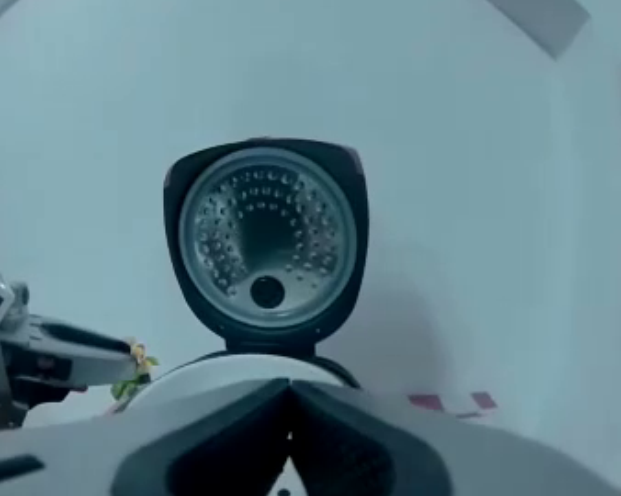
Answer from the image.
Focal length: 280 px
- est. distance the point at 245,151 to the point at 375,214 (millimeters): 280
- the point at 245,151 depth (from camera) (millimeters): 319
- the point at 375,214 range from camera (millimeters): 508
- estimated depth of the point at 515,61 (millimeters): 439
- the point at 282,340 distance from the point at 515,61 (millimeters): 693
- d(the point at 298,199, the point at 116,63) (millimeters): 641
